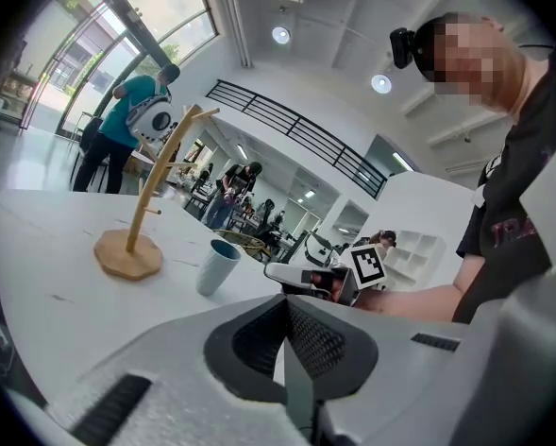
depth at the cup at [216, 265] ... 0.9 feet
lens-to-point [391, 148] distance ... 10.2 feet
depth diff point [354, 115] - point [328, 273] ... 9.2 feet
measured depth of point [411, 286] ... 4.2 feet
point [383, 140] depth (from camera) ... 10.1 feet
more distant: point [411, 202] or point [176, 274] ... point [411, 202]
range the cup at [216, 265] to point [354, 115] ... 15.0 feet
